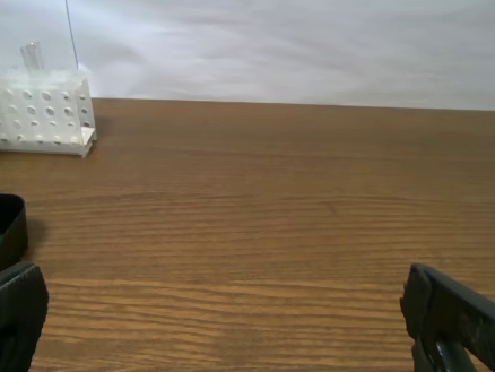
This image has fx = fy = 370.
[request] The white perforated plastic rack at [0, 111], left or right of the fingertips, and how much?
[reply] Left: 268 millimeters.
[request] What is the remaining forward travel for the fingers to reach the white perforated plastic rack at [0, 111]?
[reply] Approx. 337 millimeters.
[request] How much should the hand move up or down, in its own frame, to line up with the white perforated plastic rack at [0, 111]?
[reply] Down: 68 millimeters.
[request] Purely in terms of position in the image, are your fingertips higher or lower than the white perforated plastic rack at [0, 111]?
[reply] Lower.
